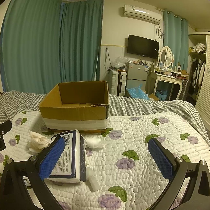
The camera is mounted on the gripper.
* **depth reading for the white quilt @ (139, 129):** 32 cm
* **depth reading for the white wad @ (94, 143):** 25 cm
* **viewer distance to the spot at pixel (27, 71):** 98 cm
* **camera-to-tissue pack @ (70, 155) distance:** 17 cm
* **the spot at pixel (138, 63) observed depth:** 171 cm
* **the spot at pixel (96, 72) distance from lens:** 208 cm
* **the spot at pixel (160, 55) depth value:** 176 cm
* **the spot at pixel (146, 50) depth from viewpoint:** 176 cm
